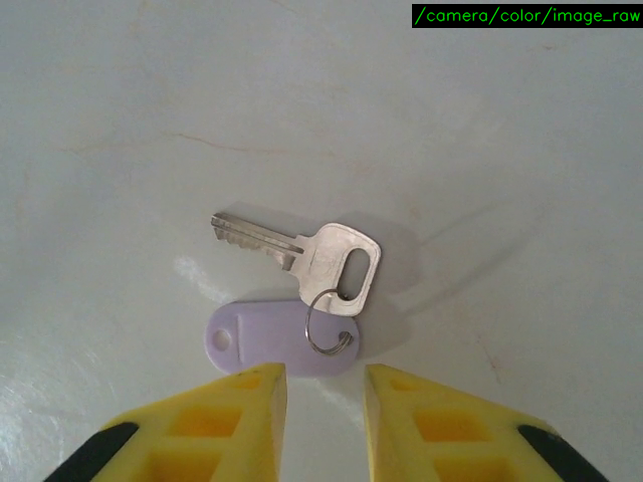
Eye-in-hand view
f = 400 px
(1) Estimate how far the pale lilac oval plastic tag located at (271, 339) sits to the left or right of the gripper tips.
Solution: 1.6 cm left.
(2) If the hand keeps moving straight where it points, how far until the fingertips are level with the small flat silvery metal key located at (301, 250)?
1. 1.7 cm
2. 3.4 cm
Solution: 2.
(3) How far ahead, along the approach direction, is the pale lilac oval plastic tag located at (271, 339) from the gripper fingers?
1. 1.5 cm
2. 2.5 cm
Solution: 2.
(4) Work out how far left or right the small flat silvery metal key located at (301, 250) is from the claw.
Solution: 0.7 cm left.
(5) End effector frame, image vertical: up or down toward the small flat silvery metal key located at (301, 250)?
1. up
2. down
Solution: 1.
